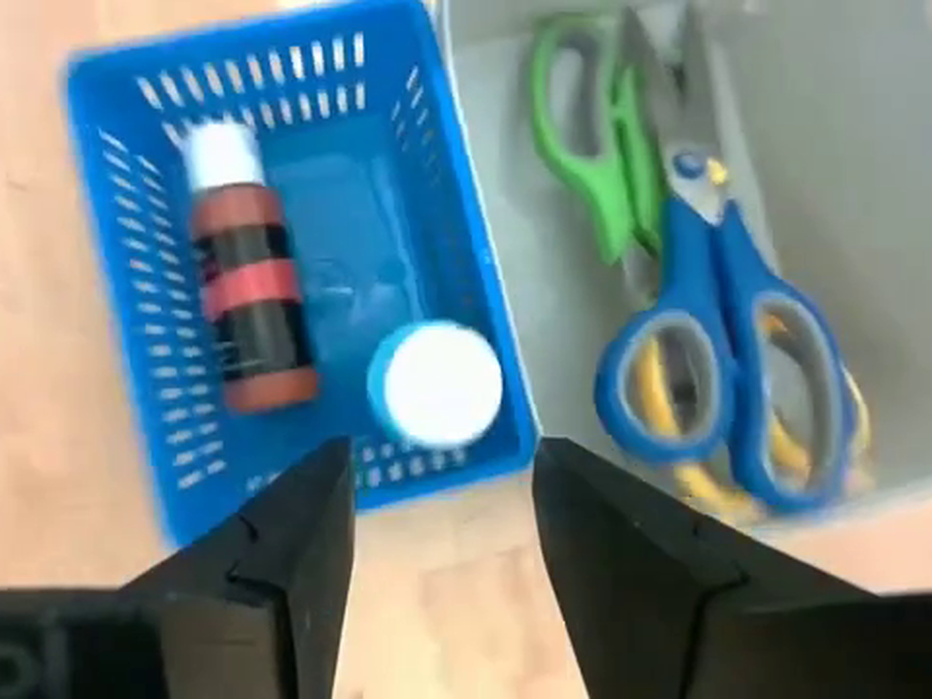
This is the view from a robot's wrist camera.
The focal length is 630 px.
A helper must lay a rope straight from the camera to one object. Which requires the shortest rope, the brown bottle seen at (245, 274) or the blue bottle seen at (435, 381)?
1. the blue bottle
2. the brown bottle
1

If the image were rotated 180 degrees, which side of the brown bottle seen at (245, 274) would the blue bottle seen at (435, 381) be on, left or right?
1. right
2. left
2

If we want the blue bottle seen at (435, 381) and the brown bottle seen at (245, 274) less likely to touch, which way should the brown bottle seen at (245, 274) be nudged sideways in the picture, right or left?
1. left
2. right
1

If this were one lens of a stereo pair, which would show the smaller disparity between left and right images: the blue bottle seen at (435, 381) or the brown bottle seen at (245, 274)?
1. the brown bottle
2. the blue bottle
1

